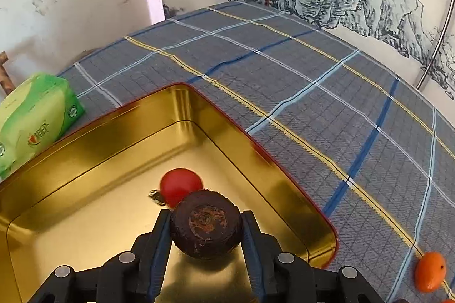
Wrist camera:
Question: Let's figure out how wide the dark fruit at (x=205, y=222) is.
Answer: 3.7 centimeters

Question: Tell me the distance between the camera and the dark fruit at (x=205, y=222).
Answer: 10.5 centimeters

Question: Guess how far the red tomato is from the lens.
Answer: 15.6 centimeters

